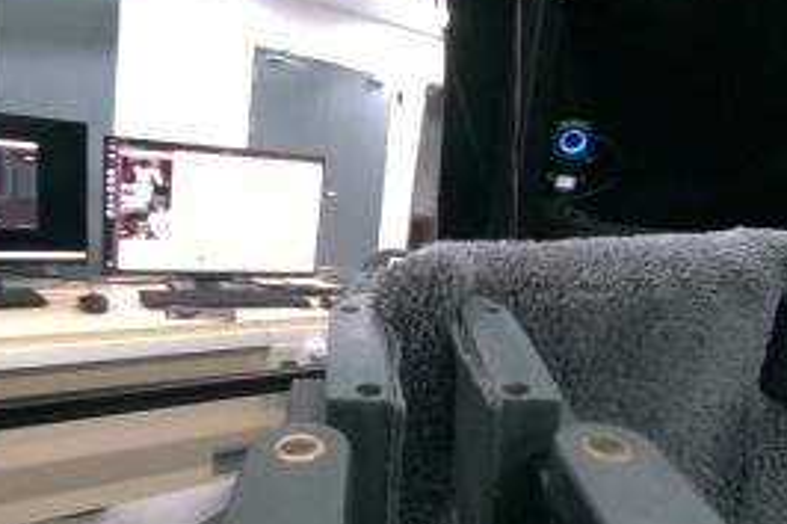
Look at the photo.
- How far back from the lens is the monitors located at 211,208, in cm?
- Maybe 177.8 cm.
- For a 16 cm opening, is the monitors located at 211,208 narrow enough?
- no
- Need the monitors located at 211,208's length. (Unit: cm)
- Roughly 60.0 cm at its longest.
